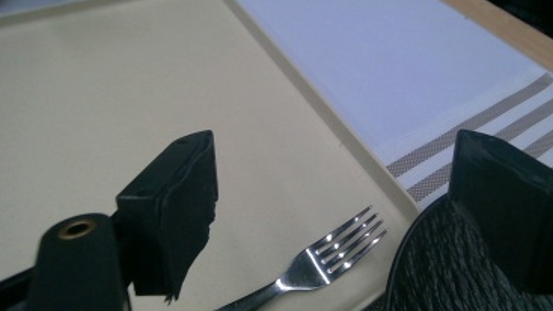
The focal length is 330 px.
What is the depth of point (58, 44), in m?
0.297
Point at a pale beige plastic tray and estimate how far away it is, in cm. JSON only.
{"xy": [124, 71], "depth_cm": 28.4}
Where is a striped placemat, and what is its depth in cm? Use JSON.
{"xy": [531, 110], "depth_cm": 29.3}
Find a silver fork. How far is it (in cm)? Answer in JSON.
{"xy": [318, 266], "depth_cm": 19.6}
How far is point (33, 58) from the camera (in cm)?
28.4
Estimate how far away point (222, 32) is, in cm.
32.9
